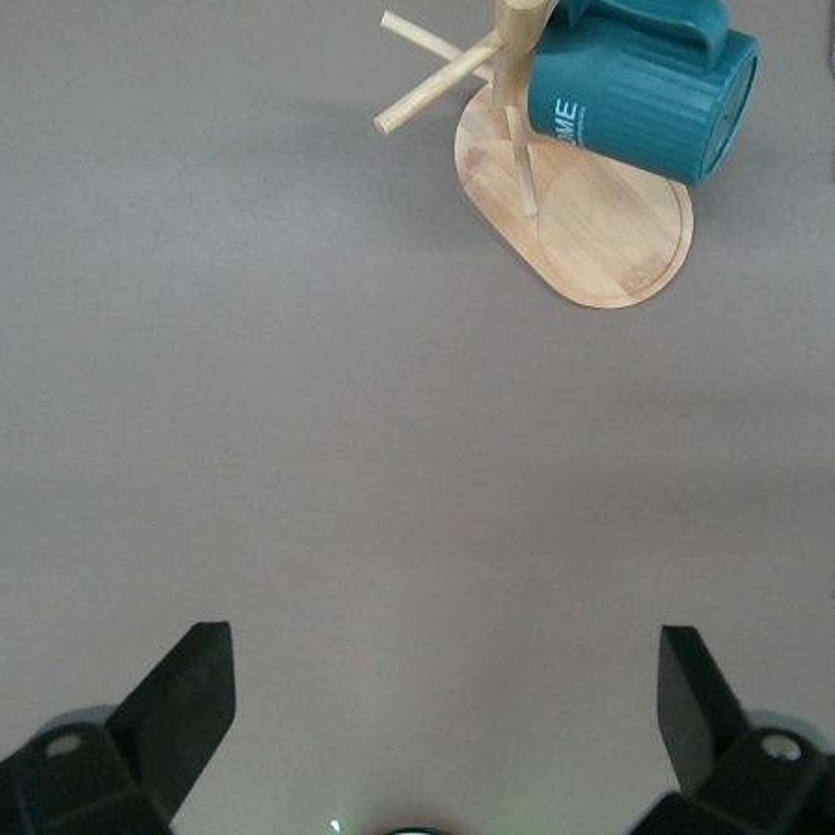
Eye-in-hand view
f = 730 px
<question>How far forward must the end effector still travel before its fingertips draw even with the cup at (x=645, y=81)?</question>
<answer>7.7 inches</answer>
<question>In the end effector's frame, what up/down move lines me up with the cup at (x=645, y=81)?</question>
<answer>7.7 inches up</answer>
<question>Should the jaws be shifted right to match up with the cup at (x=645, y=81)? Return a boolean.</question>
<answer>true</answer>
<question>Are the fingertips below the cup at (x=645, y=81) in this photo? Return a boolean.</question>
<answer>true</answer>
